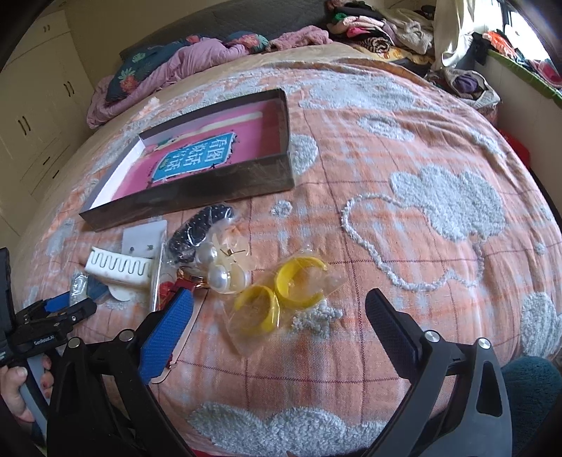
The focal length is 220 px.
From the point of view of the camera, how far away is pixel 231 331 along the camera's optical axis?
0.14 meters

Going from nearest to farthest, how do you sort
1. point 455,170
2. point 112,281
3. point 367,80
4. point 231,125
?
point 112,281
point 455,170
point 231,125
point 367,80

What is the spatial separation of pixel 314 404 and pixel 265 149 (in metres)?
0.26

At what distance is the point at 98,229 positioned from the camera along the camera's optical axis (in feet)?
0.76

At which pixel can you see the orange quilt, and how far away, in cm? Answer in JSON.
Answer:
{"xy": [404, 246], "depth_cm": 14.3}

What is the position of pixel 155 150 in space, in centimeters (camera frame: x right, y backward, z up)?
(-23.8, -34.5, 15.5)

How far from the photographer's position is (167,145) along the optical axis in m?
0.34

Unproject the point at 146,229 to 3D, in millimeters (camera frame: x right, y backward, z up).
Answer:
(-144, -202, 1)

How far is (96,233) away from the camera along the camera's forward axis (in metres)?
0.23

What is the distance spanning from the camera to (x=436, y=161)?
0.616 ft

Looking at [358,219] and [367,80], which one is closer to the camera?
[358,219]

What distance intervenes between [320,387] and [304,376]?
0.043ft

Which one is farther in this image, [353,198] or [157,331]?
[353,198]

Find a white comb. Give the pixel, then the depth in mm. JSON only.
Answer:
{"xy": [119, 269], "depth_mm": 151}

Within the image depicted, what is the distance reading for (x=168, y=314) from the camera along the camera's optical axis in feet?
0.27

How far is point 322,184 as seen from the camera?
19.4 centimetres

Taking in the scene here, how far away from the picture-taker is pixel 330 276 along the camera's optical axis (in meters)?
0.14

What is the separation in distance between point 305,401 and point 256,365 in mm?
41

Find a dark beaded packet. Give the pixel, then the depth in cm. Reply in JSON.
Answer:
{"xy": [197, 232], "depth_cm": 17.3}

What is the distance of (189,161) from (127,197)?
10.6 centimetres
